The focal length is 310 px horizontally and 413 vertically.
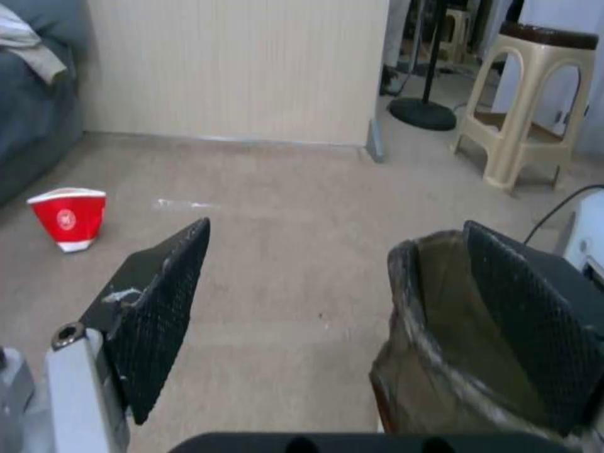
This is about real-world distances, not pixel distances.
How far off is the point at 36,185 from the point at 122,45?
1.581 feet

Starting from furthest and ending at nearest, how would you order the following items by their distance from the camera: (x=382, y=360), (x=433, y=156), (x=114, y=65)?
(x=433, y=156) → (x=114, y=65) → (x=382, y=360)

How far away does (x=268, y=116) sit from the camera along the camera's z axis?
4.295ft

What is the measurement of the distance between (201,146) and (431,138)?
114.9cm

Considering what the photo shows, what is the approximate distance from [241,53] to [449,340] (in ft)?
3.493

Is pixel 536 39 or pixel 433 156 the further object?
pixel 433 156

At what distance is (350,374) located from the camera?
0.596m

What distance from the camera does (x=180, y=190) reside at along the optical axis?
1.000 metres

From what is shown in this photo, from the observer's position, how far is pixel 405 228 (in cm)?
98.3

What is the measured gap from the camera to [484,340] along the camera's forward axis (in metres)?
0.492

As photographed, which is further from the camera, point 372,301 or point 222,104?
point 222,104

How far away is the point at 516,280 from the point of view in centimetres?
9.3

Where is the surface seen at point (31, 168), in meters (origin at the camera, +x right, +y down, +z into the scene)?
(-0.803, -0.138, 0.913)

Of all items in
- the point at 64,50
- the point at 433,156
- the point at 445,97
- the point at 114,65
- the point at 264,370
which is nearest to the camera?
the point at 264,370

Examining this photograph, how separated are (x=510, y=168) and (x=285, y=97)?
3.070ft

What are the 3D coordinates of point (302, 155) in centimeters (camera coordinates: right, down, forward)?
(0.9, -23.7, 129.6)

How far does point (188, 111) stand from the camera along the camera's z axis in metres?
1.256

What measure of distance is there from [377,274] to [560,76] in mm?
1298

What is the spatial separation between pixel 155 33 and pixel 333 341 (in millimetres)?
1065

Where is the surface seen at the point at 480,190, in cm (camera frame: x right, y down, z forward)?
(72.2, -12.0, 123.4)

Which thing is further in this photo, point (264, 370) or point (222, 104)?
point (222, 104)

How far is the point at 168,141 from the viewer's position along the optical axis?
1245 millimetres

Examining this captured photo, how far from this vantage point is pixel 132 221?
858mm
